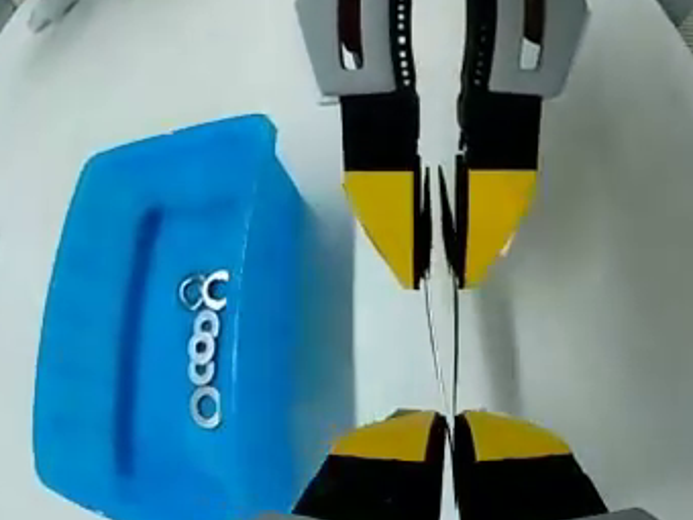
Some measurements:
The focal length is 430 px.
Which is at a greater distance from the camera, the point at (249, 25) or the point at (229, 221)?
The point at (249, 25)
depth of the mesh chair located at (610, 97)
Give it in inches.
I can't tell, because I don't see any mesh chair.
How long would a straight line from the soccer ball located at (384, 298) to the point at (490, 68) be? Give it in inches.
This photo doesn't show any soccer ball.
Depth reading at the point at (212, 284)? Give it in inches.
8.1 inches
Tell me if the washers located at (198, 372) is beyond 4.4 inches from the camera. True or false?
True
